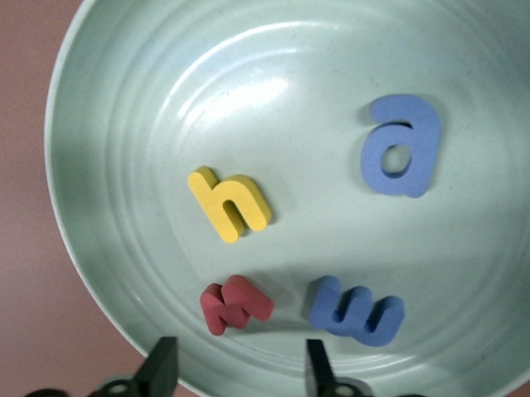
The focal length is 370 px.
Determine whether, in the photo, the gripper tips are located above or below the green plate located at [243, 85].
below

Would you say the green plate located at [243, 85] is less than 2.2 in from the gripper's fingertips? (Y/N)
N

